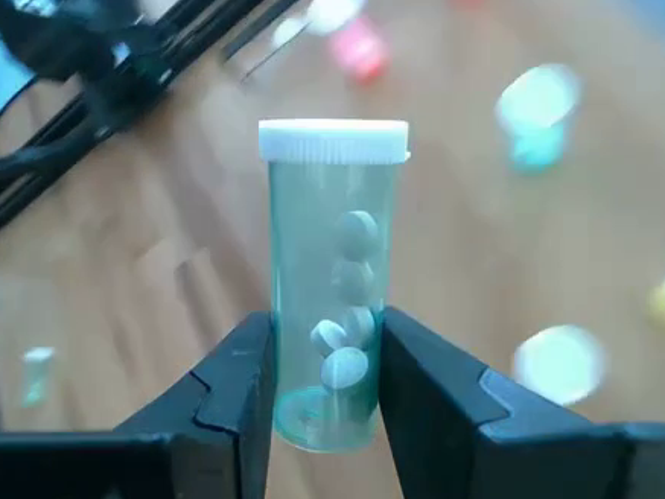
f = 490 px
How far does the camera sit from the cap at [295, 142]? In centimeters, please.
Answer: 8.7
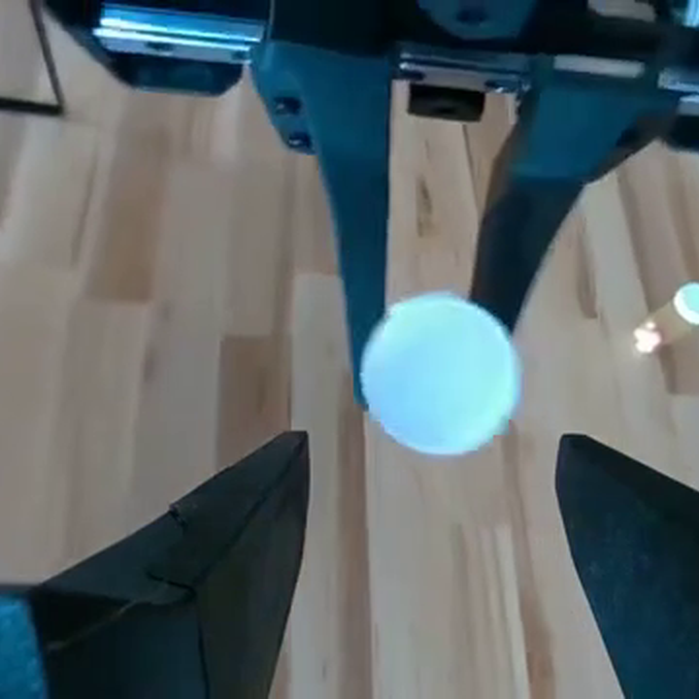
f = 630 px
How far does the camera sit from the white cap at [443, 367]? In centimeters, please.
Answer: 10.2
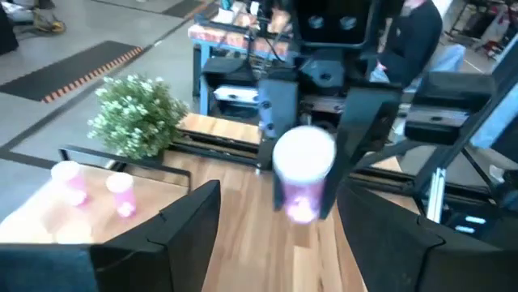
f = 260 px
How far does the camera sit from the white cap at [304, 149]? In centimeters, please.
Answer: 12.0
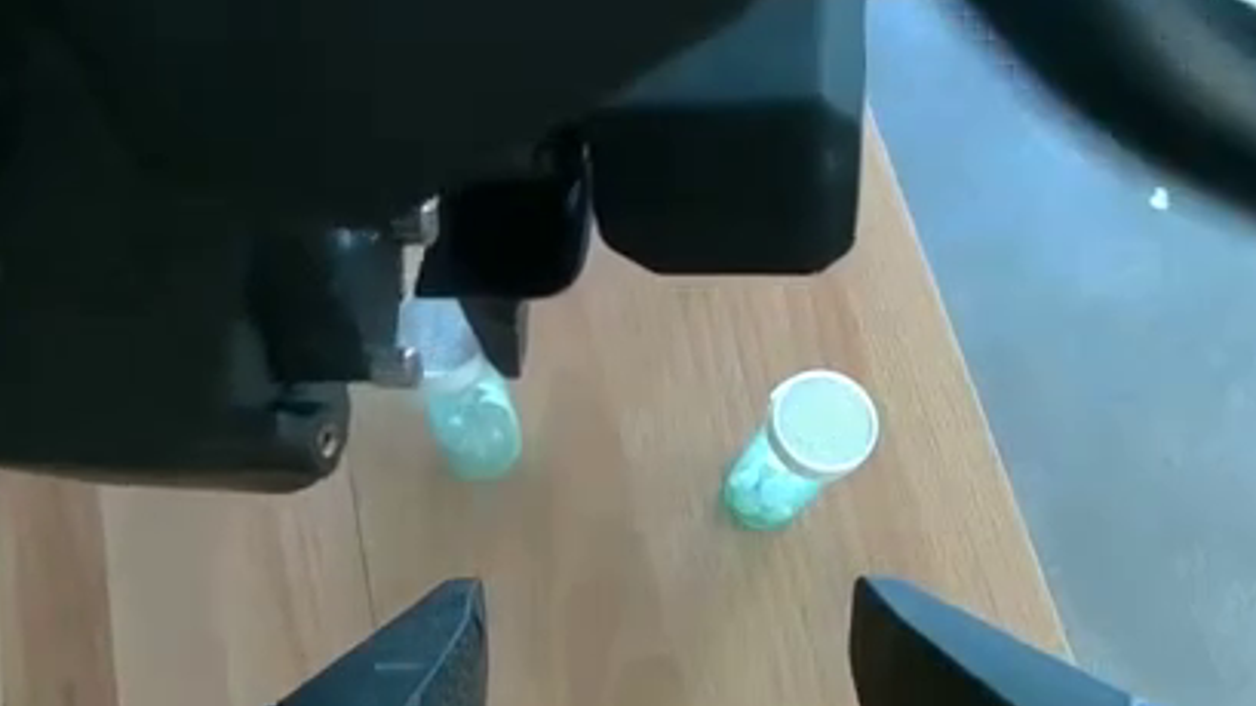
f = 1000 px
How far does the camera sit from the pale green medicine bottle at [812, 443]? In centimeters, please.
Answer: 23.9
